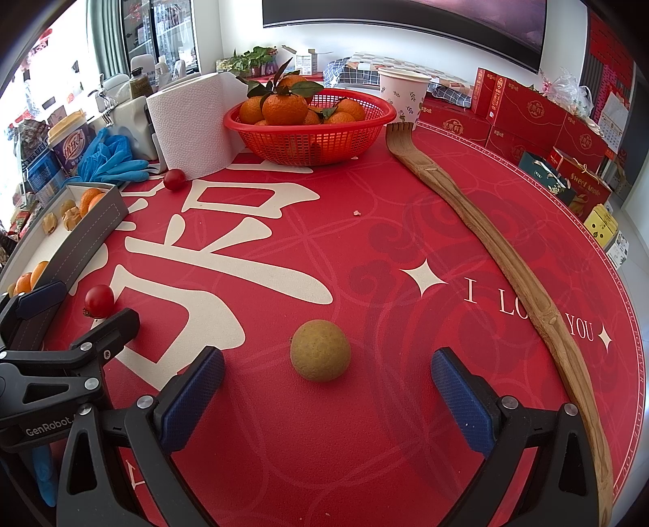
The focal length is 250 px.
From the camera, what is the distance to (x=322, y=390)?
0.104 m

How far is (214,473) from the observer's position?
3.05 inches

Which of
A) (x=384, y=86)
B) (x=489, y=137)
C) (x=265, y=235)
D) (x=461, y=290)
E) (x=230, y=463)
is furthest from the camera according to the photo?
(x=489, y=137)

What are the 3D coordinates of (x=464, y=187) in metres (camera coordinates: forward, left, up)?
(0.205, -0.133, 0.087)

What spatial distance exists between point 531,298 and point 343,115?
22.4cm

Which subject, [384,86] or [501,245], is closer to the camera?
[501,245]

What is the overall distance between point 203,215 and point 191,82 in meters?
0.124

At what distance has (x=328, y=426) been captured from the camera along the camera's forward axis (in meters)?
0.094

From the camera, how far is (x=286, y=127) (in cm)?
15.7

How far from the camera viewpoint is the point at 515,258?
0.141m

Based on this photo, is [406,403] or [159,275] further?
[159,275]

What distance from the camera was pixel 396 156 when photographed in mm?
225

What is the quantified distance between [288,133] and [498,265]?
7.02 inches

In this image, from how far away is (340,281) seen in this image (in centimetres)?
13.9

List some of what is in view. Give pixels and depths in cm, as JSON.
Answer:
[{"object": "tan longan", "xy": [319, 350], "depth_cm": 9.3}, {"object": "long wooden back scratcher", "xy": [503, 260], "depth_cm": 14.1}]

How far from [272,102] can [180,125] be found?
0.281 ft

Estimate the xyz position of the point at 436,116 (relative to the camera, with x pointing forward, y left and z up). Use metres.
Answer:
(0.954, -0.535, 0.784)

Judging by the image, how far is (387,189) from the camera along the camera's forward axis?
19.4 centimetres
